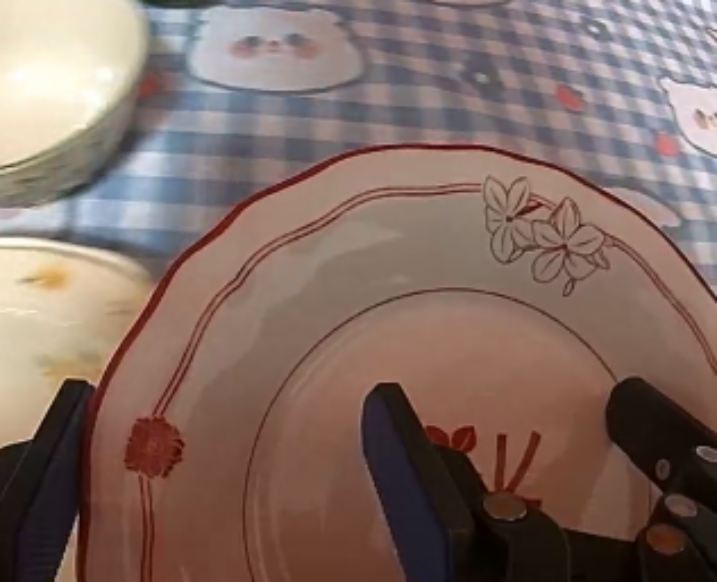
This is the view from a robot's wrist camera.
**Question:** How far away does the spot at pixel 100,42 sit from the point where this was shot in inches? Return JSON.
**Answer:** {"answer_in": 9}

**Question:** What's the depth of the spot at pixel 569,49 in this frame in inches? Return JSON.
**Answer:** {"answer_in": 15}

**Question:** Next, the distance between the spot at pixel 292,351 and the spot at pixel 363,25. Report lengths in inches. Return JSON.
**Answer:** {"answer_in": 11}

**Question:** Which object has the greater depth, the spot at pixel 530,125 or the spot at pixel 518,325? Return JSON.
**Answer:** {"answer": "spot at pixel 530,125"}

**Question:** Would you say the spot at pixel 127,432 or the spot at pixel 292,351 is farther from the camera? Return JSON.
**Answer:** {"answer": "spot at pixel 292,351"}

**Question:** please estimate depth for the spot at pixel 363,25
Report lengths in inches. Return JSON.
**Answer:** {"answer_in": 13}

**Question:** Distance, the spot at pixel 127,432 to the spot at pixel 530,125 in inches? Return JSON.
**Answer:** {"answer_in": 12}

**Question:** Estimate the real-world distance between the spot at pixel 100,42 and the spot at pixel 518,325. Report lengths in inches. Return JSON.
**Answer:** {"answer_in": 8}

